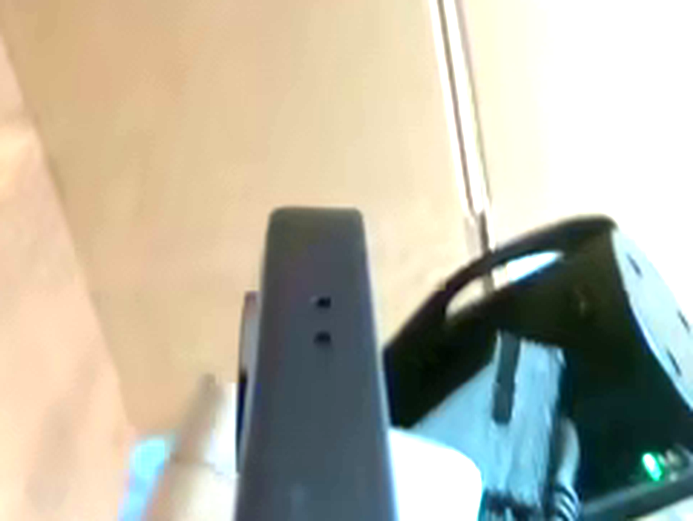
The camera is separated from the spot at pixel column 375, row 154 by 38.7 inches.
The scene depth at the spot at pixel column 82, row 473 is 35.7 inches.
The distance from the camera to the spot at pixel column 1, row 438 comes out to 29.3 inches.
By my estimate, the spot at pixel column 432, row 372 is 8.9 inches from the camera.
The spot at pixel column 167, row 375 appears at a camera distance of 42.6 inches.
